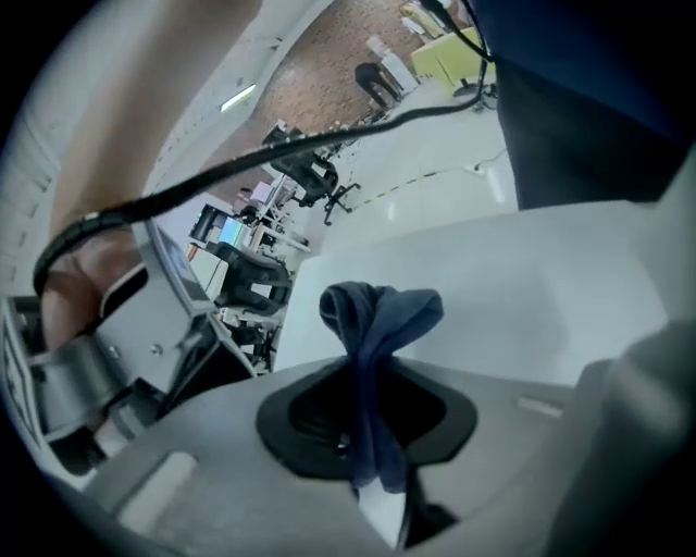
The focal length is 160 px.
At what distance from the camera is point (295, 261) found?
2291 millimetres

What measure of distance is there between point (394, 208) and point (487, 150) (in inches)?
34.46

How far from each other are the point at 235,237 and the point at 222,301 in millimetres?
1194

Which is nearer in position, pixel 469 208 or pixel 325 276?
pixel 325 276

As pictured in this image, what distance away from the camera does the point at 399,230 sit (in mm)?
1189

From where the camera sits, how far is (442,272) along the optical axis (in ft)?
0.49

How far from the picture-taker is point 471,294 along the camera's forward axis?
12.4 cm

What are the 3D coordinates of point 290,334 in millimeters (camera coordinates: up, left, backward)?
(-123, 133, -315)

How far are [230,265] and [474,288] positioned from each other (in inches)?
54.51

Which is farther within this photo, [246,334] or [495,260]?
[246,334]

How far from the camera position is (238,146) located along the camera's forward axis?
3.24 m

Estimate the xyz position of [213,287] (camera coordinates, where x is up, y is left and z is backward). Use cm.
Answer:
(-8.3, 92.8, -87.4)

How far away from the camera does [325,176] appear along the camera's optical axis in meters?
1.52

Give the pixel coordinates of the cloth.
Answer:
(375, 327)

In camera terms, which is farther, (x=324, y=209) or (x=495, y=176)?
(x=324, y=209)

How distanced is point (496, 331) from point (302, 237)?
239.5cm

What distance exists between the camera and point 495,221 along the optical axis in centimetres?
12.4

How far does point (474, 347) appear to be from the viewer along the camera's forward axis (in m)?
0.11
